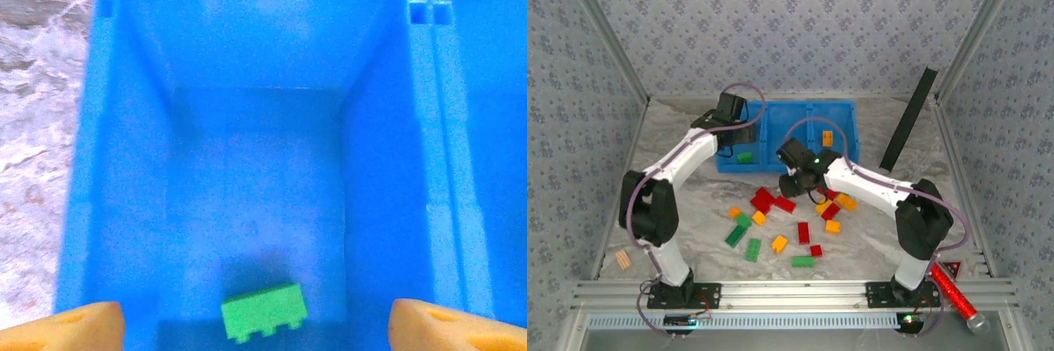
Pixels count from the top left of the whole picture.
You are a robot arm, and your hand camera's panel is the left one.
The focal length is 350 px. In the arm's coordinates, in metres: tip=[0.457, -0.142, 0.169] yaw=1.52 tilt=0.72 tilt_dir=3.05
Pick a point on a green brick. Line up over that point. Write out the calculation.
Green brick: at (263, 311)
Where the gripper would land: (248, 302)
Gap right in the image ≈ 0.008 m
Gap up in the image ≈ -0.005 m
Image right, in the arm's axes = (cos(yaw), sin(yaw)) = (cos(1.52), sin(1.52)) = (0.051, 0.999)
Image up, in the arm's axes = (-sin(yaw), cos(yaw)) = (-0.999, 0.051)
Move = gap right × image right + gap up × image up = 0.008 × (0.051, 0.999) + (-0.005) × (-0.999, 0.051) = (0.005, 0.008) m
Goal = tip + move = (0.457, -0.142) + (0.005, 0.008) = (0.462, -0.134) m
Length of the move = √(0.005² + 0.008²) = 0.009 m
Lined up already (within 0.02 m)? 0.009 < 0.02, so yes
